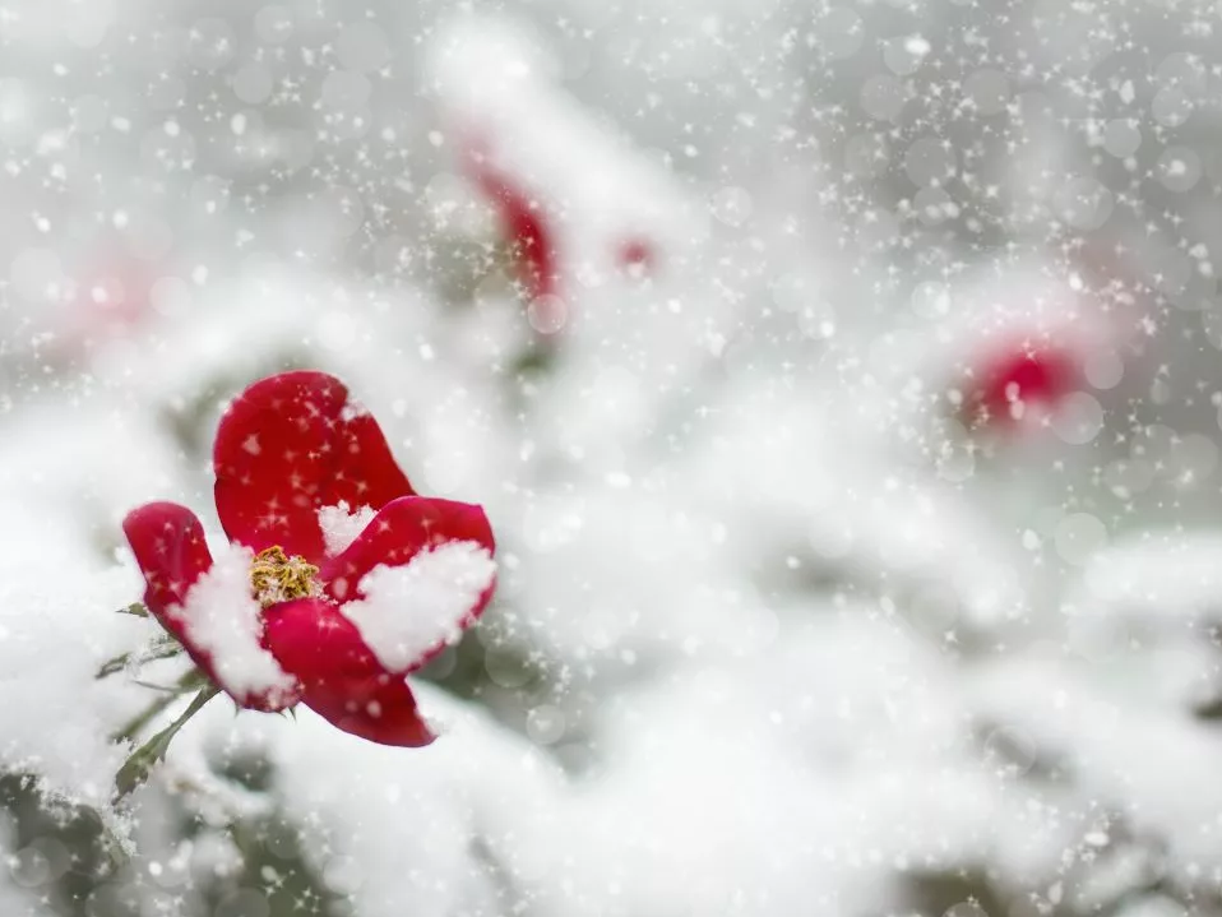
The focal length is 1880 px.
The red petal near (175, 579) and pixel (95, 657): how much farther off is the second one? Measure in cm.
Roughly 4.7 centimeters.
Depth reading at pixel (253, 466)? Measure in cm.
Roughly 31.7 centimeters.
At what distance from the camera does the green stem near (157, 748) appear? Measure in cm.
Roughly 30.7 centimeters.
